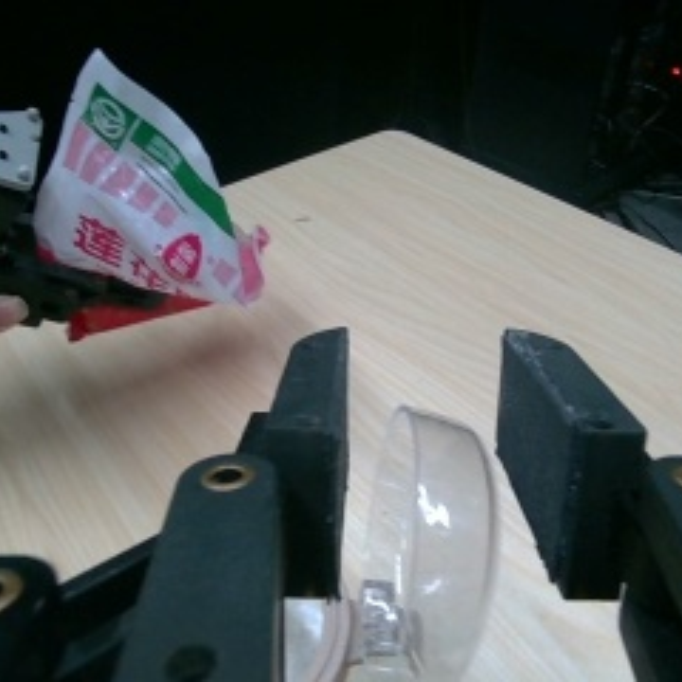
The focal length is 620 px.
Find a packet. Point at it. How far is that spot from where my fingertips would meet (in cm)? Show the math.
Where the fingertips would meet: at (420, 376), depth ~ 11.2 cm
Packet: at (132, 220), depth ~ 31.2 cm
Forward = object depth - fingertip depth = 31.2 - 11.2 = 20.0 cm
Right of the fingertips ~ -13.0 cm
Down from the fingertips ~ -6.7 cm
Straight-line distance = sqrt(forward**2 + right**2 + down**2) = sqrt(20.0**2 + (-13.0)**2 + (-6.7)**2) = 24.8 cm
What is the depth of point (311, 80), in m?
1.394
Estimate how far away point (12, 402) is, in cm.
41.5
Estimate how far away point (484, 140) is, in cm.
174.0
